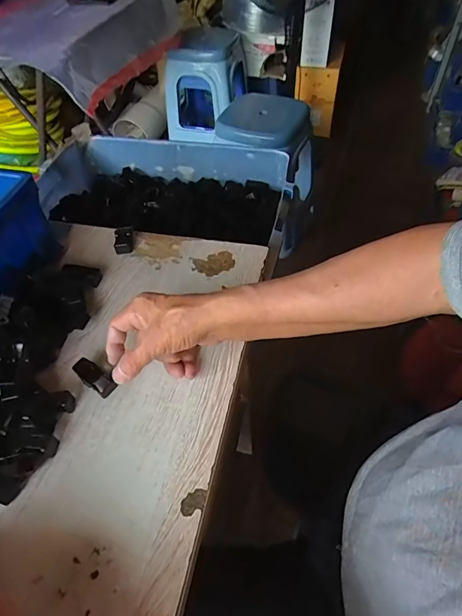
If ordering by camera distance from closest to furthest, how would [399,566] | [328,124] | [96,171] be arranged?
1. [399,566]
2. [96,171]
3. [328,124]

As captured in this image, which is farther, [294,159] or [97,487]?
[294,159]

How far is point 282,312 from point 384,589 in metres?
0.249

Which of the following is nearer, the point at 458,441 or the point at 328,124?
the point at 458,441

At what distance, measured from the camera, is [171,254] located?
1.843 ft

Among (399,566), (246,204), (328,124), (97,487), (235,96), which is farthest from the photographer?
(328,124)

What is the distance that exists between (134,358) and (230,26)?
1819 millimetres

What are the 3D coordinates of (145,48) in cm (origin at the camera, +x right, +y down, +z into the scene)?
(-31.3, -95.4, 144.4)

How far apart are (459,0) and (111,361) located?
2.602m

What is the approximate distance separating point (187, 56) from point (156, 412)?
5.296ft

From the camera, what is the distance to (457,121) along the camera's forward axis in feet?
5.834

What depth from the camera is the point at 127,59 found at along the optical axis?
1.315 metres

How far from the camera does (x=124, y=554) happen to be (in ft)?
1.120

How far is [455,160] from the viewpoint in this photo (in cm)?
171.5

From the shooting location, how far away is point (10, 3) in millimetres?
1317

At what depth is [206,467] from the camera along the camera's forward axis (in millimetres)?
382

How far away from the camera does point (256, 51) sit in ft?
5.813

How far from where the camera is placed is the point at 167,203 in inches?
33.88

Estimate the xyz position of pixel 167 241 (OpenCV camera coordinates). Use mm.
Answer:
(-93, -97, 577)

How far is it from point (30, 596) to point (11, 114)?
1.746 m

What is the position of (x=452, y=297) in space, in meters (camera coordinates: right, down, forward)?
(0.189, -0.009, 0.335)

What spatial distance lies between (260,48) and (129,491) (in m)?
1.942

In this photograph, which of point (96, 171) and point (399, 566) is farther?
point (96, 171)
